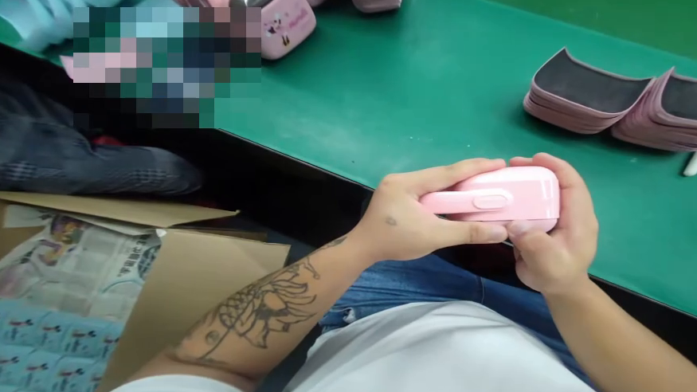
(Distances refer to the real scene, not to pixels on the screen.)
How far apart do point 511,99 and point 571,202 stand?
0.214 meters

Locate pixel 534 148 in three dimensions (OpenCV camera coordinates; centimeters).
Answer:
(22.5, -7.9, 27.0)

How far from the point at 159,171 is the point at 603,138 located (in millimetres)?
814

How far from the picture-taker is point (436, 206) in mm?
183

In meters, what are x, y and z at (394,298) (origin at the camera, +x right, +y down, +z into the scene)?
(0.070, 0.210, 0.362)

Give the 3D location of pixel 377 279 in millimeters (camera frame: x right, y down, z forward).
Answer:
(47, 177, 386)

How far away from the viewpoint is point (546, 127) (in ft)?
0.892

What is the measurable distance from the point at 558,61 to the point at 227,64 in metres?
0.424

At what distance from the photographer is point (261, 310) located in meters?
0.237

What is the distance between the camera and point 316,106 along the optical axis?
372 millimetres

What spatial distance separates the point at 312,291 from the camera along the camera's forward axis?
8.90 inches

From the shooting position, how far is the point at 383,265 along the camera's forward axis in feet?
1.294

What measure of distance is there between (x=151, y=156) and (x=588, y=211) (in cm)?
81.4

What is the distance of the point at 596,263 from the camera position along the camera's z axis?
0.702 feet

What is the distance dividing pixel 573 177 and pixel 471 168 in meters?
0.081

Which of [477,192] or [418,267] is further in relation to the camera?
[418,267]

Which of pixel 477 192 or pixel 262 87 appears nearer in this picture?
pixel 477 192

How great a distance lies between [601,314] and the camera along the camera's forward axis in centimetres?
15.4

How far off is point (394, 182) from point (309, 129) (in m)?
0.217

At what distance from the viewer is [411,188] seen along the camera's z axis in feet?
0.609
